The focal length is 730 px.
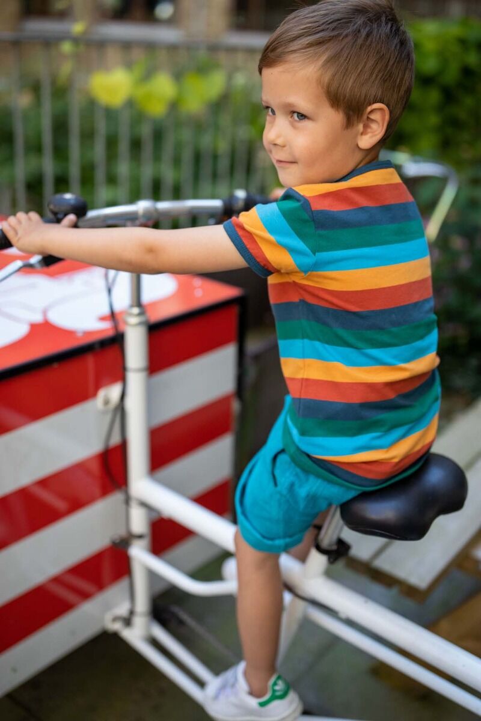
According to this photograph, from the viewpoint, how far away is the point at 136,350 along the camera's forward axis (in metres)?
1.63

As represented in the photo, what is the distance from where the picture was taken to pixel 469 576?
2.42 meters

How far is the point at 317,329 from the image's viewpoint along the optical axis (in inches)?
48.8

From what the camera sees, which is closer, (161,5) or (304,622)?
(304,622)

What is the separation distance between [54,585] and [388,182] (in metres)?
1.23

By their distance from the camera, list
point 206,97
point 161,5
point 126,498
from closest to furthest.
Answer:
point 126,498 < point 206,97 < point 161,5

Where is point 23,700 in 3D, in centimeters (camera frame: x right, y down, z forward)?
(-56, 88, 189)

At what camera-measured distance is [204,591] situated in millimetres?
1719

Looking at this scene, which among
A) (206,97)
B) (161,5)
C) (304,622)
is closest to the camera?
(304,622)

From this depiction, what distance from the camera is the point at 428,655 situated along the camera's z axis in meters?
1.37

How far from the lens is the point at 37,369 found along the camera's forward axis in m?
1.56

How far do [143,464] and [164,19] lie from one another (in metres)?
7.60

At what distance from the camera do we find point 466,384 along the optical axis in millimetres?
3779

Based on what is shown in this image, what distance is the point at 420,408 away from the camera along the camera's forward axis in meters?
1.34

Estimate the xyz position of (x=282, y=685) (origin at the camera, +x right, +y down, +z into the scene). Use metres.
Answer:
(0.09, 0.69, 1.55)

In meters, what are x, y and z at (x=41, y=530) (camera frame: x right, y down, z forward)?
(-0.46, 0.40, 1.70)

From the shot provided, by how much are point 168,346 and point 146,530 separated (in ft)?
1.57

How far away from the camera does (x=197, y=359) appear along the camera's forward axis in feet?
6.49

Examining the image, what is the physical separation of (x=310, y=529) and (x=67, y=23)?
25.8ft

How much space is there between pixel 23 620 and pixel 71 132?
12.2ft

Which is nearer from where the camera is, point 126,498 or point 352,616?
point 352,616

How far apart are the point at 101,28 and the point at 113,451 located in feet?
24.2

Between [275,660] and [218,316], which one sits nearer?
[275,660]
